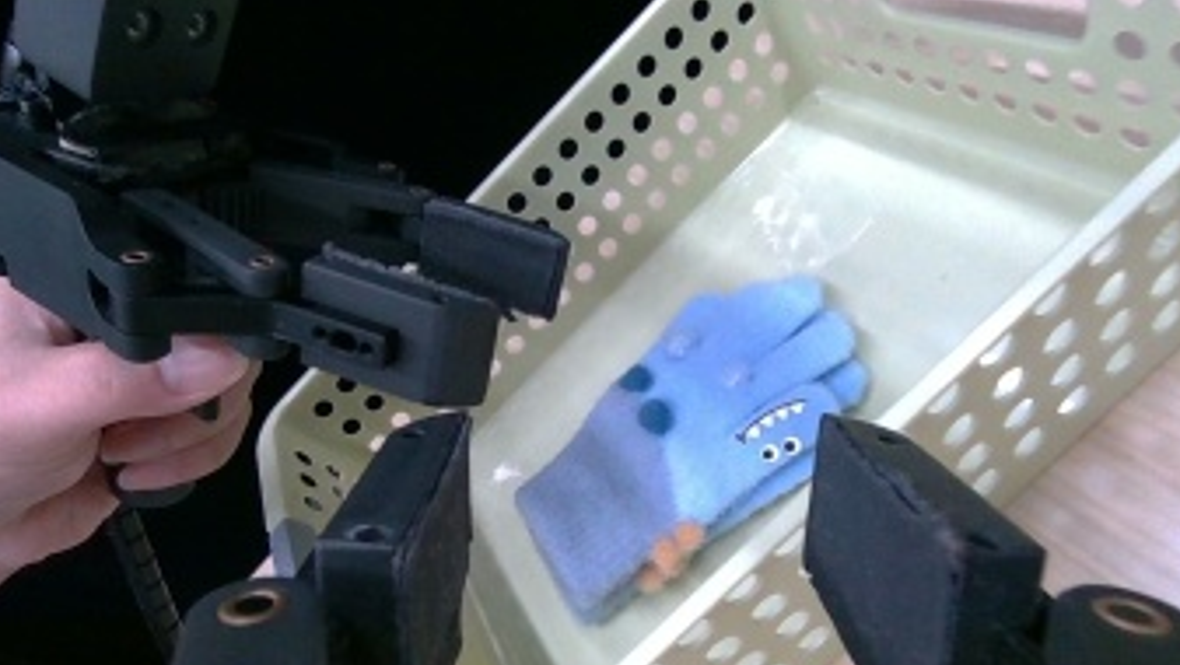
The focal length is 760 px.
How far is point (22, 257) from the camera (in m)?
0.168
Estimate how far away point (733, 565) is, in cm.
15.9
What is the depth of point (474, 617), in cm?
29.1
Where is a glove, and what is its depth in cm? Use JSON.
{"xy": [702, 428], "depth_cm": 25.7}
